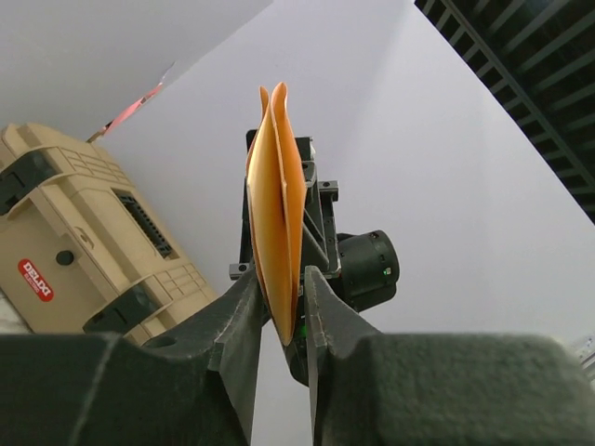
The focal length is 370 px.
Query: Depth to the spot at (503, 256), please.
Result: Around 78 centimeters.
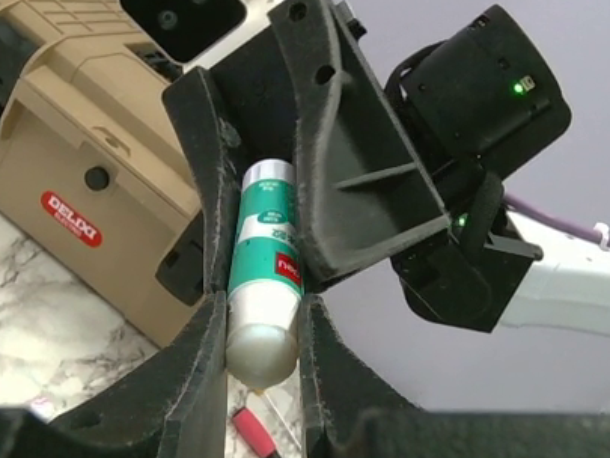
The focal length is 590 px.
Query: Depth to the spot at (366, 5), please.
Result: Around 72 centimeters.
